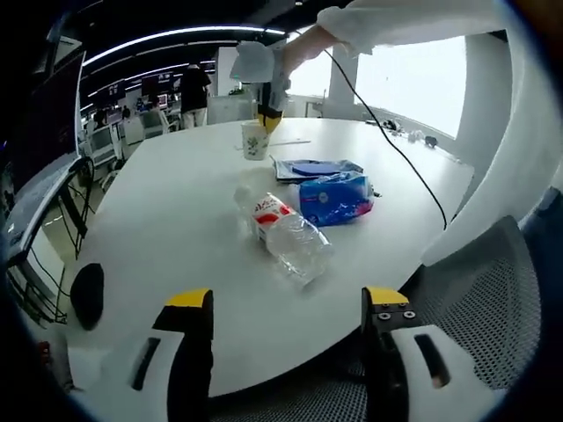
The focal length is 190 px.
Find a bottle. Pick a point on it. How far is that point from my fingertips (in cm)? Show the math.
Where the fingertips would meet: pixel (283, 281), depth ≈ 12.4 cm
Bottle: pixel (294, 241), depth ≈ 20.7 cm
Forward = object depth − fingertip depth = 20.7 − 12.4 = 8.3 cm
Right of the fingertips ≈ 1.1 cm
Down from the fingertips ≈ -1.5 cm
Straight-line distance = √(forward² + right² + down²) = √(8.3² + 1.1² + (-1.5)²) = 8.5 cm
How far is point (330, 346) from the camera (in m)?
0.143
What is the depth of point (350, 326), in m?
0.161
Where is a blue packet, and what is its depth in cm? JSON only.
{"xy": [337, 198], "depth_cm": 31.3}
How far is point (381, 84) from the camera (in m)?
2.030
